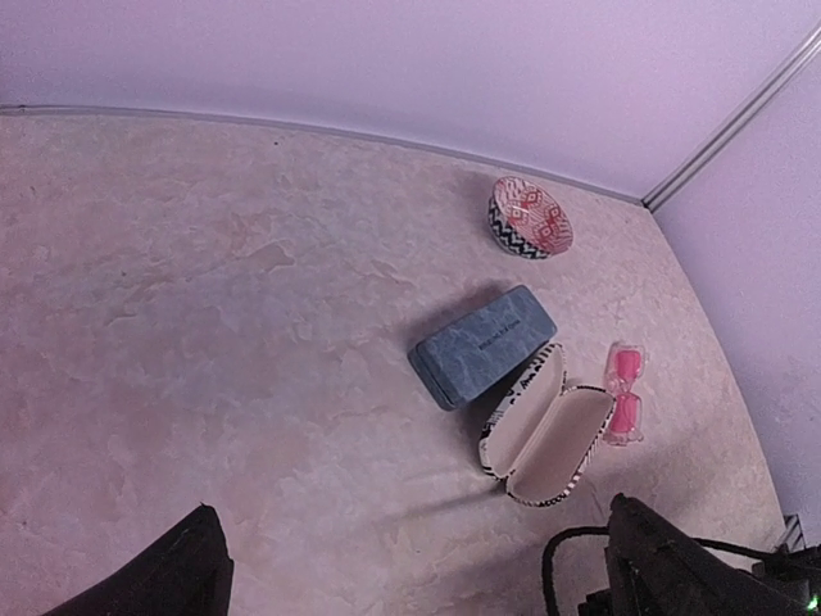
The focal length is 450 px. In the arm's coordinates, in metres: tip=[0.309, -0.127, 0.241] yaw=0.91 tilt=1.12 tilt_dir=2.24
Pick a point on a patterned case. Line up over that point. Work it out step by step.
Patterned case: at (543, 411)
Where the gripper would land: (271, 563)
Error right in the image ≈ 0.247 m
Error up in the image ≈ 0.149 m
Image right, in the arm's axes = (cos(yaw), sin(yaw)) = (cos(0.91), sin(0.91)) = (0.614, 0.790)
Image up, in the arm's axes = (-sin(yaw), cos(yaw)) = (-0.790, 0.614)
Move = error right × image right + error up × image up = 0.247 × (0.614, 0.790) + 0.149 × (-0.790, 0.614) = (0.034, 0.287) m
Target = tip + move = (0.309, -0.127) + (0.034, 0.287) = (0.343, 0.160) m
Distance to move = √(0.034² + 0.287²) = 0.289 m
Lined up already (within 0.02 m)? 0.289 ≥ 0.02, so no
